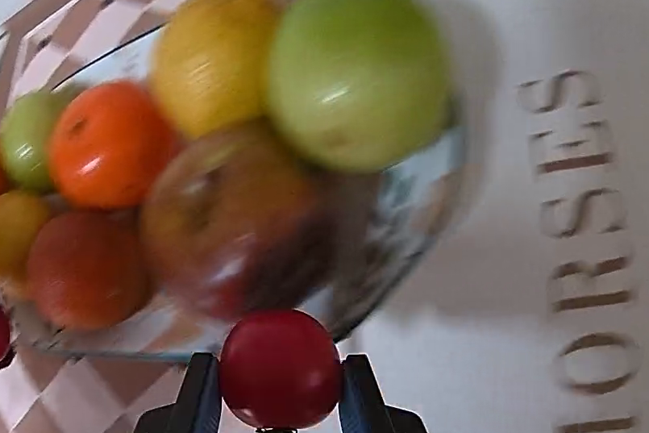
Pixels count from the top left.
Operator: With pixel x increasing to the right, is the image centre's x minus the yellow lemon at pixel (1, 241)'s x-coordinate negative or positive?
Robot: Positive
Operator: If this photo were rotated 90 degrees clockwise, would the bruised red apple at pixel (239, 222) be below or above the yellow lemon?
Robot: Below
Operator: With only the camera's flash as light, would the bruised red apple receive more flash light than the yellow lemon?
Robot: Yes
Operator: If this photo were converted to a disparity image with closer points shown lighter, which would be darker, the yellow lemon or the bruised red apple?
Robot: The yellow lemon
